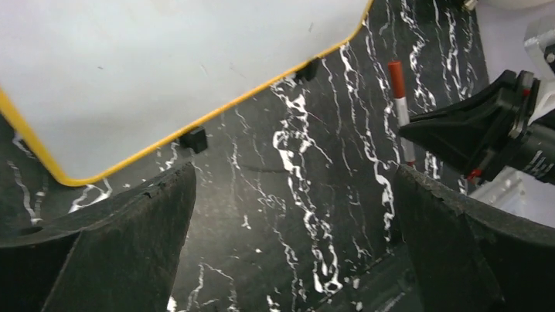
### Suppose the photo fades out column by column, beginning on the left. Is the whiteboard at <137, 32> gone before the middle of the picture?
yes

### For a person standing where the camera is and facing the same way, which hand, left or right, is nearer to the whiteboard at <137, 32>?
left

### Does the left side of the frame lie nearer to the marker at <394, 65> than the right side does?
no

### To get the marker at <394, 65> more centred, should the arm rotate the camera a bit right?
yes

